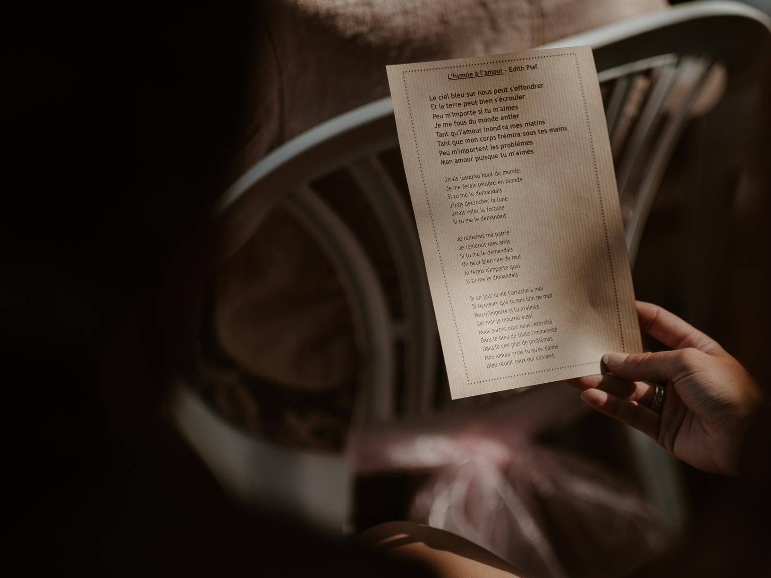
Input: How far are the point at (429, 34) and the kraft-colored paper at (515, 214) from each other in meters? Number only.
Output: 0.147
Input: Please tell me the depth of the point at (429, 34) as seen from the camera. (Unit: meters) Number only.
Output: 0.508
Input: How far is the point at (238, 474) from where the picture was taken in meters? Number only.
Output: 0.665
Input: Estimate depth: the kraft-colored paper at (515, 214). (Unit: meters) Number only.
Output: 0.463
